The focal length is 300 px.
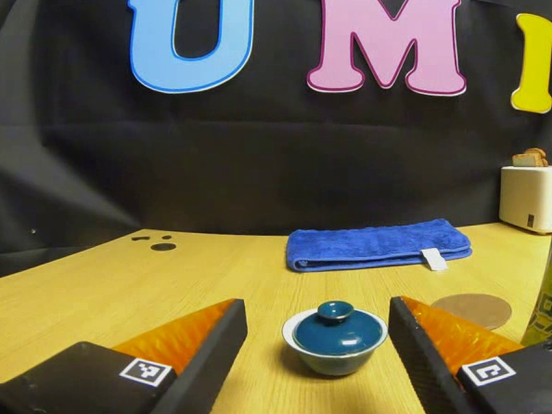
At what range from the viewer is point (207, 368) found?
0.097 meters

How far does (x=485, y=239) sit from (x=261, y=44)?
2.218 feet

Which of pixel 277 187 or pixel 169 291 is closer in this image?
pixel 169 291

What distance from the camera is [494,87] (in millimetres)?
502

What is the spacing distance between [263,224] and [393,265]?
0.332 metres

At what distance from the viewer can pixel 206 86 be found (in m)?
0.556

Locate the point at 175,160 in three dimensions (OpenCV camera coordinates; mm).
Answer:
(-231, -114, 643)

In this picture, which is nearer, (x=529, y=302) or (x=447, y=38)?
(x=529, y=302)

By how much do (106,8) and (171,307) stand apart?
2.409ft

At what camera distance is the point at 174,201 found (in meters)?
0.694

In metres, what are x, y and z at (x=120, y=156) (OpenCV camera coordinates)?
(-0.382, -0.123, 0.642)

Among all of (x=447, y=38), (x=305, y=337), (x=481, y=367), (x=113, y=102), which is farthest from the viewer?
(x=113, y=102)

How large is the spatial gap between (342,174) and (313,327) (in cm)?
47.8

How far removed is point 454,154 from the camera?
59.0 cm

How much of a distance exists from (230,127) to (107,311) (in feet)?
1.519

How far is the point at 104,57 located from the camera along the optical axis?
0.527 m

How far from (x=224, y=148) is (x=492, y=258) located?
588 mm

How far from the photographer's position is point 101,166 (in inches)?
25.68

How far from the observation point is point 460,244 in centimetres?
47.0

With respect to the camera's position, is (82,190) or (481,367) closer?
(481,367)

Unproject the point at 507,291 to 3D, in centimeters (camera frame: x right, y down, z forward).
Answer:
(29.4, 14.1, 28.9)

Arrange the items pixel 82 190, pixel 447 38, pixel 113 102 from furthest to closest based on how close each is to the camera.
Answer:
1. pixel 82 190
2. pixel 113 102
3. pixel 447 38

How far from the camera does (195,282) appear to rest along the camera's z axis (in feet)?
1.431
